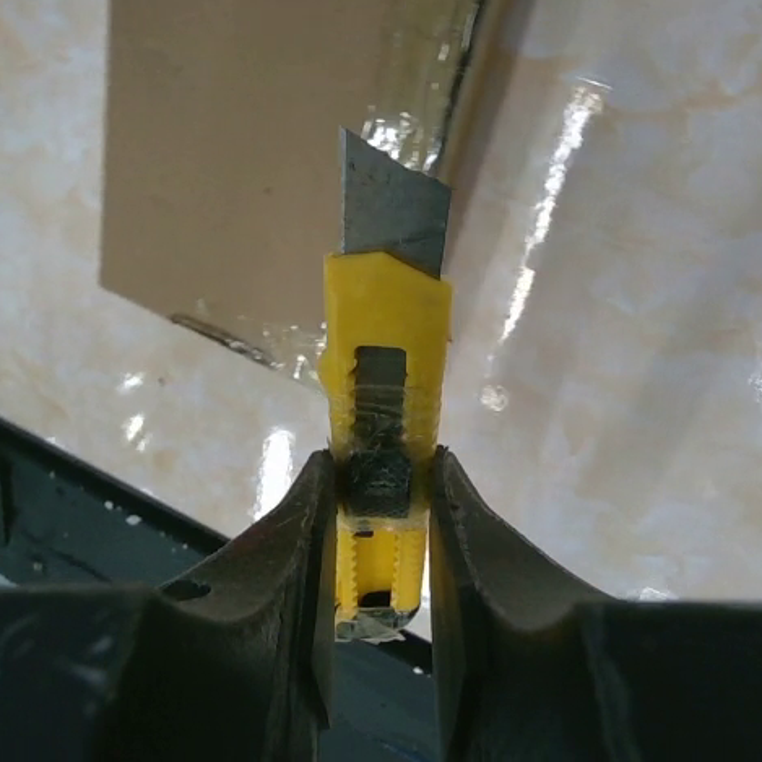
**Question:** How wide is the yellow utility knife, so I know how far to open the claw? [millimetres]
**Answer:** roughly 22 millimetres

